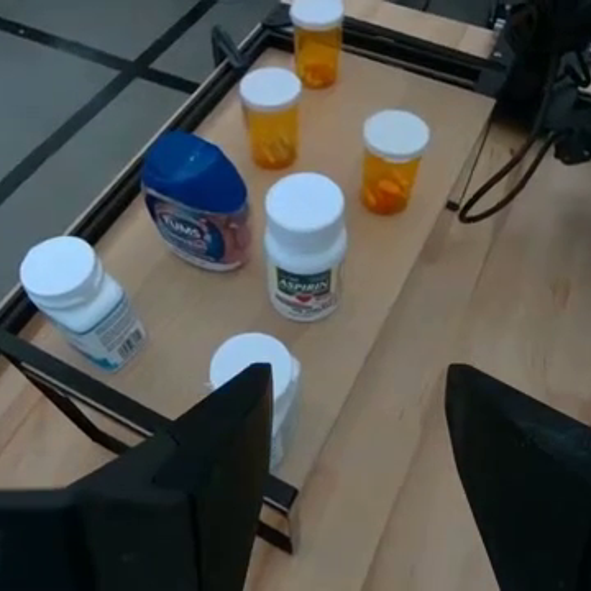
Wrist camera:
Lateral offset direction of the orange bottle @ (398, 133) relative to the TCP: left or right?
Answer: Right.
How far in front of the tool tip does the white bottle @ (69, 286) sit along the gripper's axis, ignoring sideways offset? In cm, please.
Answer: 16.2 centimeters.
How far do I need to slide sideways to line up with the white bottle @ (69, 286)? In cm, please.
Answer: 13.9 centimeters left.
Report the distance the orange bottle @ (398, 133) lies ahead of the fingertips along the gripper's heading. In cm, please.
Answer: 28.2 centimeters.
